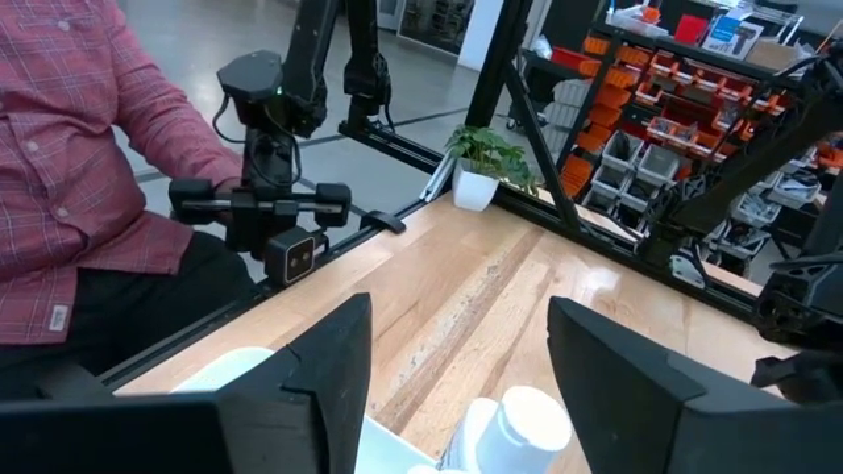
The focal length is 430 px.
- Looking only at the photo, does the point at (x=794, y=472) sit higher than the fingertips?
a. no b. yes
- a. no
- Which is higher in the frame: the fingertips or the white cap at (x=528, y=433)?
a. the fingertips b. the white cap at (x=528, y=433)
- a. the fingertips
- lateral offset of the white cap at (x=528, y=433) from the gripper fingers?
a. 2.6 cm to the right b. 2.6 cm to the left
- a. 2.6 cm to the right
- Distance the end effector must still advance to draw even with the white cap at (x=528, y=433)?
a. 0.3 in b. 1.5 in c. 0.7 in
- c. 0.7 in
